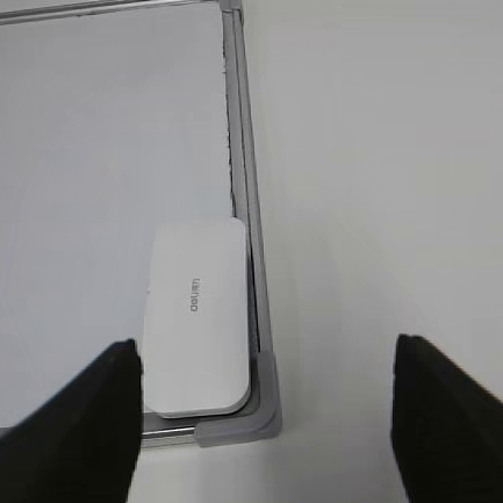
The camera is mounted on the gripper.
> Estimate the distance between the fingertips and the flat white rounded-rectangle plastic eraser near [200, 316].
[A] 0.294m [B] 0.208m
[B]
